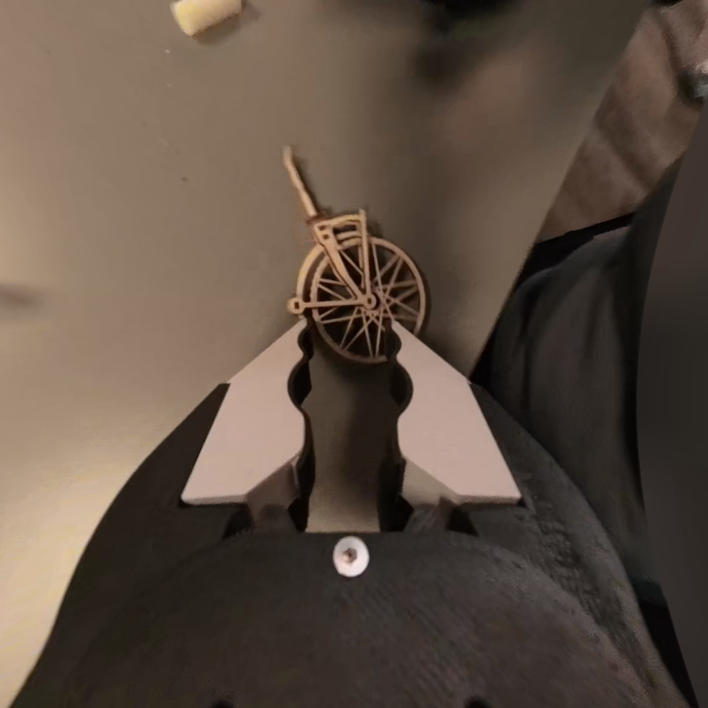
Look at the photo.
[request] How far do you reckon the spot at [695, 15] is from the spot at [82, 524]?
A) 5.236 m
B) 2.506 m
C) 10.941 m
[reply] B
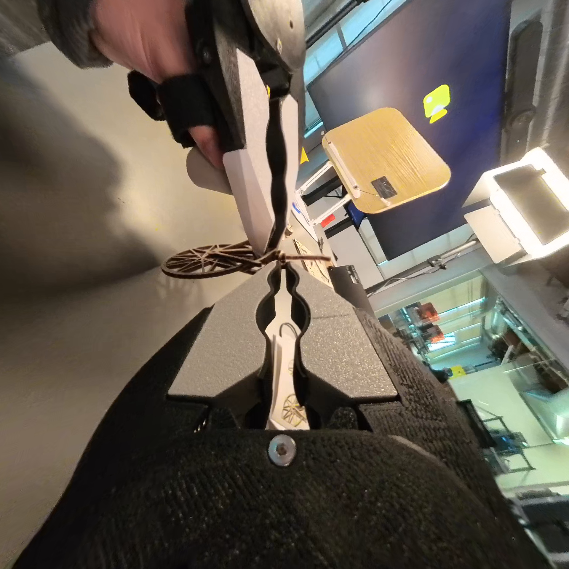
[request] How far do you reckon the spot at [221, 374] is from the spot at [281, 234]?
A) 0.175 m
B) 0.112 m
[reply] B
